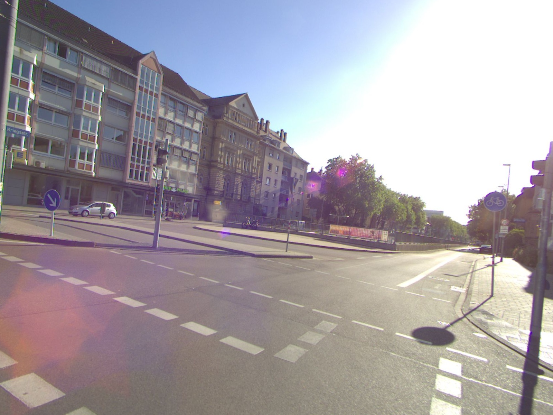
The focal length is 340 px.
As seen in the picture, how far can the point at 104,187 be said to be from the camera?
37.6 metres

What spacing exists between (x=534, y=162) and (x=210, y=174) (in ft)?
167

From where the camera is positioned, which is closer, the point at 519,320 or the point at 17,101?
the point at 519,320

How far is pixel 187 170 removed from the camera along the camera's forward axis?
4810cm

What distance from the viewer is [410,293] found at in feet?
32.2

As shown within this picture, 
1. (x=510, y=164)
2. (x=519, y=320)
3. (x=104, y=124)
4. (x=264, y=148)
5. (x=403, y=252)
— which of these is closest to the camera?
(x=519, y=320)

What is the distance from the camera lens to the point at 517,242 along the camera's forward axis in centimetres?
4795

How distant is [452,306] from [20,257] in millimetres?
10023

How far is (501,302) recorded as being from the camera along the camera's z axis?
395 inches

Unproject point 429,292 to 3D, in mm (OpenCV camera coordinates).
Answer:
(4580, 2477, 10502)

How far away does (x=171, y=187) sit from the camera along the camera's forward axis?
150 feet

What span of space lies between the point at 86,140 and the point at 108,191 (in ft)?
19.6

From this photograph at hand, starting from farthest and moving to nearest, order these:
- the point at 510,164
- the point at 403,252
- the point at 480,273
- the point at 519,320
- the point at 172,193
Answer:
the point at 172,193, the point at 510,164, the point at 403,252, the point at 480,273, the point at 519,320

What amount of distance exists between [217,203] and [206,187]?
3.34m

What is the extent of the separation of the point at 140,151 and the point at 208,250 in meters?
34.5

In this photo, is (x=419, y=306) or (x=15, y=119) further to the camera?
(x=15, y=119)

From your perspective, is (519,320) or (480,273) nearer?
(519,320)

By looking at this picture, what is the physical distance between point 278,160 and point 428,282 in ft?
201

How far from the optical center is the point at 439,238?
56353 mm

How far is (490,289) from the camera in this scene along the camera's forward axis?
1270 centimetres

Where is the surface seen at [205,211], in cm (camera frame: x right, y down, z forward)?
(-1145, 55, 5442)

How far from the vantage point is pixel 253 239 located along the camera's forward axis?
911 inches

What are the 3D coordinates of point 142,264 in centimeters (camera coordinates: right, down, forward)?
(-327, 133, 807)
